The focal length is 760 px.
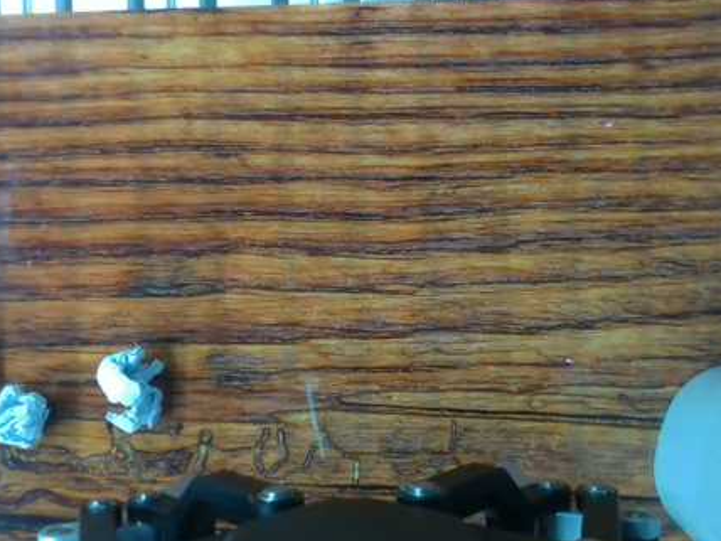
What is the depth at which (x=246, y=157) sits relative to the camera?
425 millimetres

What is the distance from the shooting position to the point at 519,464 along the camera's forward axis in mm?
428

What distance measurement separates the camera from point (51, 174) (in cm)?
42.4

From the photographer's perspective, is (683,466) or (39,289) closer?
(683,466)

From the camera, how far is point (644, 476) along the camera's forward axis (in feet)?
1.410

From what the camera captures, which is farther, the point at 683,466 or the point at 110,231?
the point at 110,231

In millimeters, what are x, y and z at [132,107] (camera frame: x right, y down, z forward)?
(-127, -91, 424)

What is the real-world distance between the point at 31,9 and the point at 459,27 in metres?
0.238

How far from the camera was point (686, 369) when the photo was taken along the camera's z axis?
429 mm

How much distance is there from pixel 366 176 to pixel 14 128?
19.7 centimetres

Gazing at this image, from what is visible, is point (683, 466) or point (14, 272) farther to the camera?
point (14, 272)

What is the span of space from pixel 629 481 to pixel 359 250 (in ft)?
0.653

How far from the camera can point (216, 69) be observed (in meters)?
0.425

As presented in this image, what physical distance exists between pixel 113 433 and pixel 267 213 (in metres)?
0.149

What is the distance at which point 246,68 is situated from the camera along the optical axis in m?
0.425

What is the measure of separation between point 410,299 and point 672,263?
14.9 centimetres

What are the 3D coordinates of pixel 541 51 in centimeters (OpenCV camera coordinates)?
(10.2, -12.3, 42.7)

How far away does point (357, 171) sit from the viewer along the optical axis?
1.398 ft

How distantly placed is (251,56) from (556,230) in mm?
197

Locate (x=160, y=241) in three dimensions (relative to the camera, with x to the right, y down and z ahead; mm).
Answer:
(-111, -16, 425)

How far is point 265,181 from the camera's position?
426 millimetres
